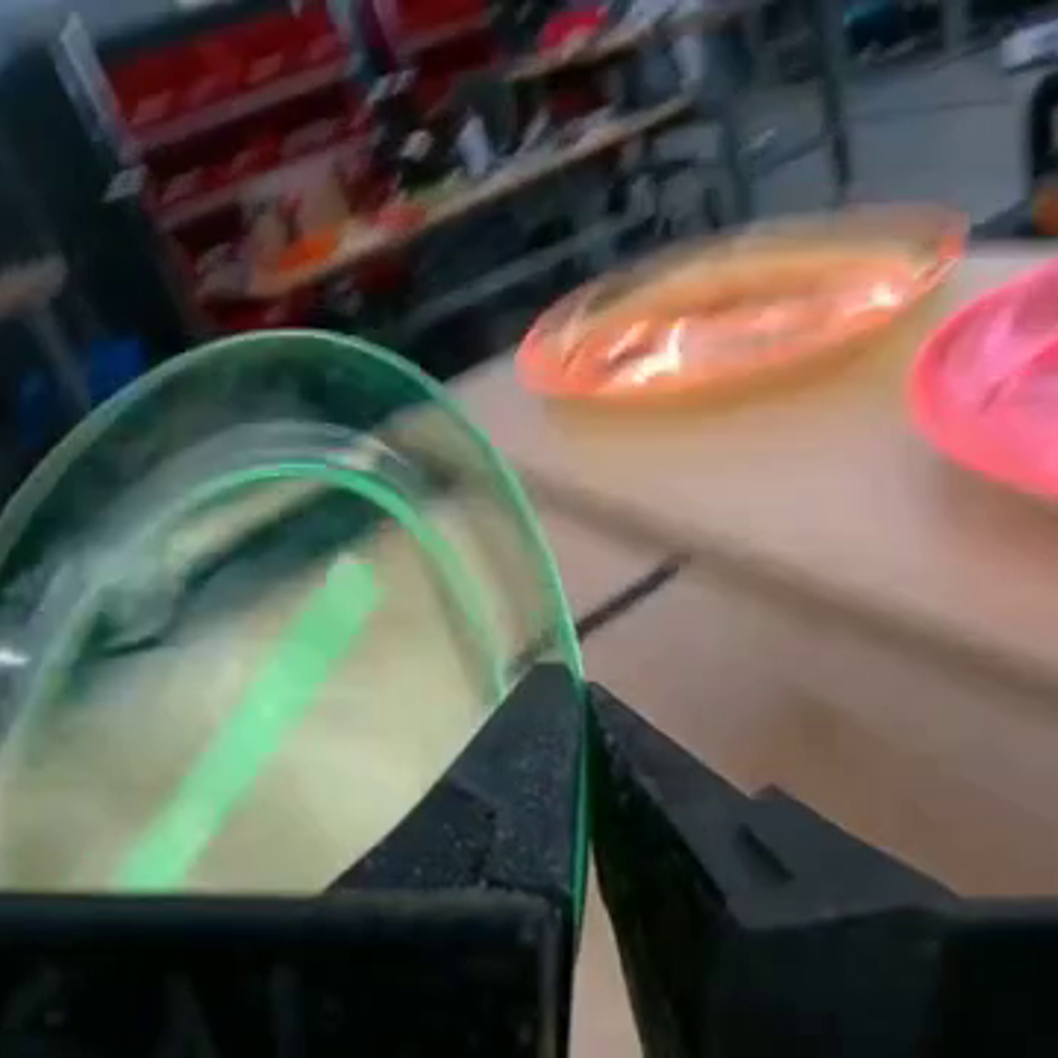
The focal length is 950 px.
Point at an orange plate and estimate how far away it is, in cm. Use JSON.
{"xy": [750, 304], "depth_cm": 35.4}
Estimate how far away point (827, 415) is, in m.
0.26
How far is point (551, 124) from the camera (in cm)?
353.9
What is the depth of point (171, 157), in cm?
387.2
